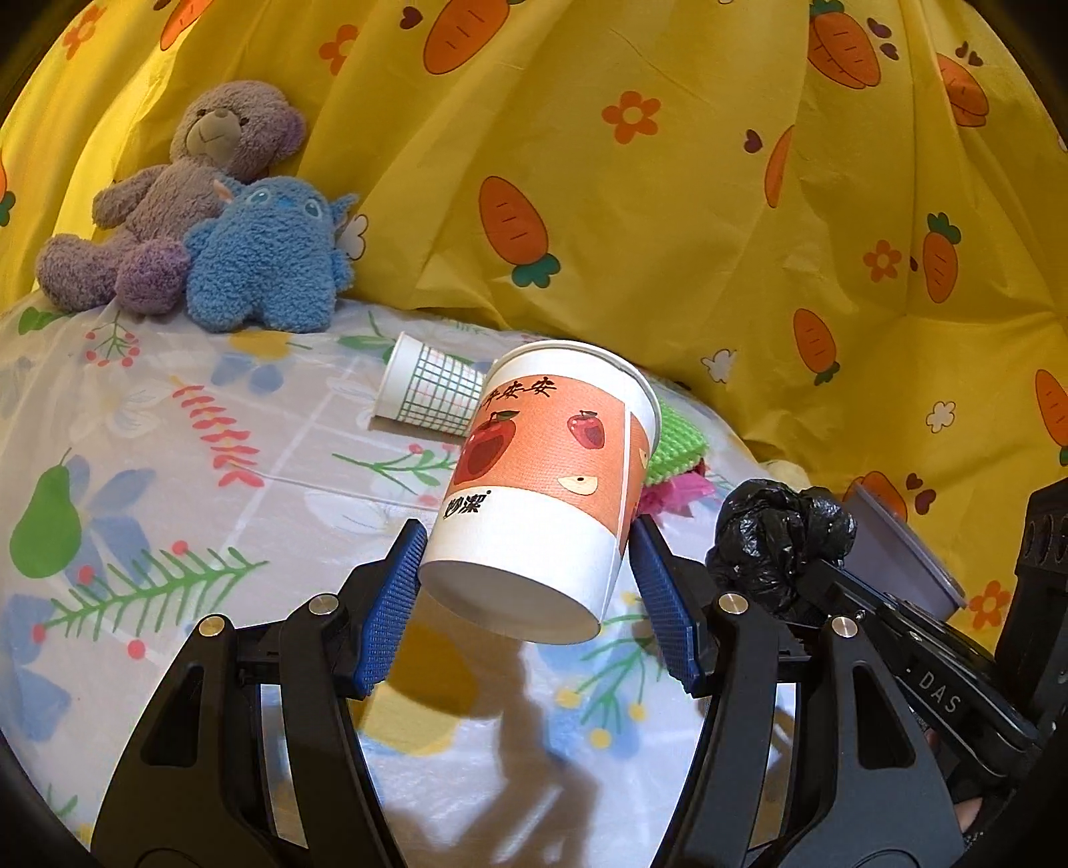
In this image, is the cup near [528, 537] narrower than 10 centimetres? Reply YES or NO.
YES.
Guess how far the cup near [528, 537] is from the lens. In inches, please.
3.6 inches.
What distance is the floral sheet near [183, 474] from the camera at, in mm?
171 millimetres.
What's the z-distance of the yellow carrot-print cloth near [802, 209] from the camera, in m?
0.494 metres.
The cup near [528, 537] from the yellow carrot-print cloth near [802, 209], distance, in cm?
72.3 centimetres.
